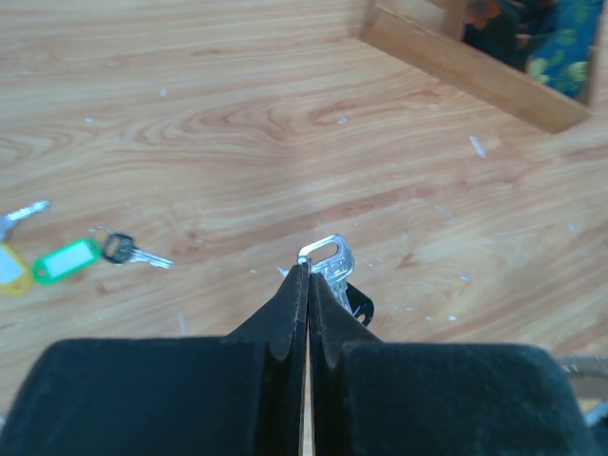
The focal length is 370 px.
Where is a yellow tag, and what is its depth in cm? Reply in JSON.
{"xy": [15, 277], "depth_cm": 26.7}
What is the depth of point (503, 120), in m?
0.42
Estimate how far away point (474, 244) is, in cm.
37.6
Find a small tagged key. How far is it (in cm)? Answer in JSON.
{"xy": [68, 260], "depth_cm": 27.6}
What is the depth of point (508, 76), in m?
0.38
